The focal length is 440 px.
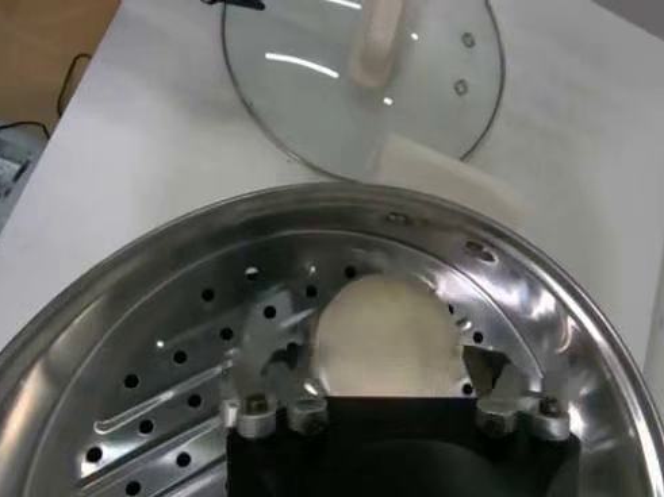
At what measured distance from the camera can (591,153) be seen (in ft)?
1.491

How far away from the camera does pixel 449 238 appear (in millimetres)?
236

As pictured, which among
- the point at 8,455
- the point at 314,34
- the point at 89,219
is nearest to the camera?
the point at 8,455

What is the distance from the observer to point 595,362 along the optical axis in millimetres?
225

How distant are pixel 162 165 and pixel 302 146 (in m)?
0.120

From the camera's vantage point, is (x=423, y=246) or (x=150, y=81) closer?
(x=423, y=246)

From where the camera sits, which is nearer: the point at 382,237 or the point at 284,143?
the point at 382,237

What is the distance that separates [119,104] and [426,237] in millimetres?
301

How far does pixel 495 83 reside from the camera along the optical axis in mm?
441

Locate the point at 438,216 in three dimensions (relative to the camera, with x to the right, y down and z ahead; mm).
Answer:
(57, -17, 232)

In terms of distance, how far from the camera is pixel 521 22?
0.458 metres

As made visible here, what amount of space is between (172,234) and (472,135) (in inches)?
12.64

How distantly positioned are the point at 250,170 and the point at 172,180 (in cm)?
6.6

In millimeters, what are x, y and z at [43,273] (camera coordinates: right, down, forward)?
(-225, 20, 364)

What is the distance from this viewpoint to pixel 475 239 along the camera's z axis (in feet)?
0.764

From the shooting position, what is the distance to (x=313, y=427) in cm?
14.6

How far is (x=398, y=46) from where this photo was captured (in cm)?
42.8

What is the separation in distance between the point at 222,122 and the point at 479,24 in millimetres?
281

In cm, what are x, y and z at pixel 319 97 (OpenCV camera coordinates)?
(-1.0, -14.0, 41.4)

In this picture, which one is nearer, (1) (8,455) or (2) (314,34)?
(1) (8,455)

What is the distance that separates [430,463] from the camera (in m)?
0.129

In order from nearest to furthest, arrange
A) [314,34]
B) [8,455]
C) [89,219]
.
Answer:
[8,455], [89,219], [314,34]

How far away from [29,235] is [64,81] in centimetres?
89.5
